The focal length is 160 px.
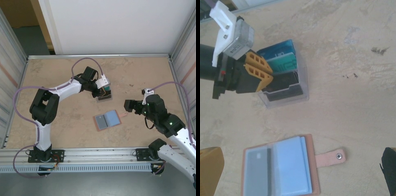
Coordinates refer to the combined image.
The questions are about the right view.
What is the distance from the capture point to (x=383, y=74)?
0.311 metres

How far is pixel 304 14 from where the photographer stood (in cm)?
48.9

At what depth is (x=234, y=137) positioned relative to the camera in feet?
1.279

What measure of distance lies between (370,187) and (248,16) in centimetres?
65.3

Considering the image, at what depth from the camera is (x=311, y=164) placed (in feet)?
0.953

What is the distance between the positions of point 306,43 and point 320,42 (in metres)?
0.041

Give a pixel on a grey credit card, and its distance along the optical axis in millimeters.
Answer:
[256, 171], 321 millimeters

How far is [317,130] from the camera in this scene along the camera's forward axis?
0.317 meters

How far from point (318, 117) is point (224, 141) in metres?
0.242

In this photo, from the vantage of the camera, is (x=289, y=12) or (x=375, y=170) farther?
(x=289, y=12)

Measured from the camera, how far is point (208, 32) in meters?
0.687

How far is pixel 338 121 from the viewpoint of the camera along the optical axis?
0.308 m

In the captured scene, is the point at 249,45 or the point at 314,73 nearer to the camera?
the point at 249,45

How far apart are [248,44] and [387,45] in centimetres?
28.5

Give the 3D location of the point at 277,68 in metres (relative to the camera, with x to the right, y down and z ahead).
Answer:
(-0.047, -0.066, 0.362)

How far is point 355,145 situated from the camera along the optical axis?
0.278 meters

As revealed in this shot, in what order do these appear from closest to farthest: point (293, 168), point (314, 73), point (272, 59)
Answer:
point (293, 168)
point (272, 59)
point (314, 73)

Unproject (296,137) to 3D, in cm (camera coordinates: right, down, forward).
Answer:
(-0.3, 7.7, 31.5)

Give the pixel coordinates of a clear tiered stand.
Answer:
(284, 92)
